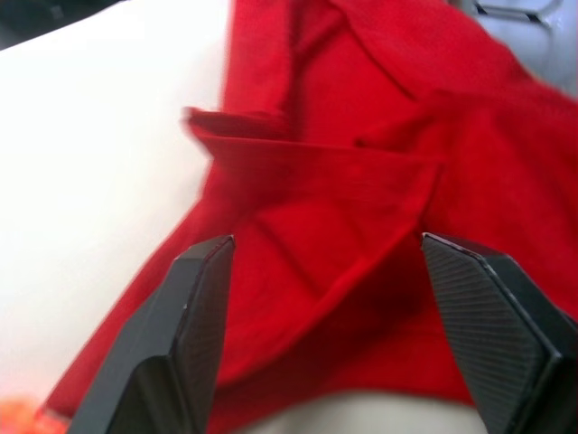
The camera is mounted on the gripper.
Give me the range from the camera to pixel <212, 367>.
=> ~75 mm
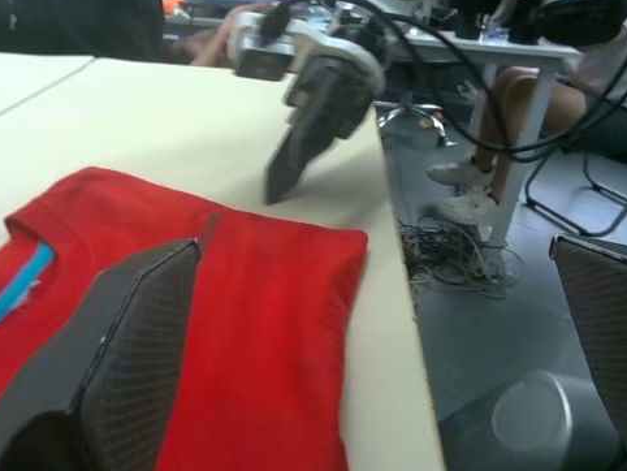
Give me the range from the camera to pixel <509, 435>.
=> ~379 mm
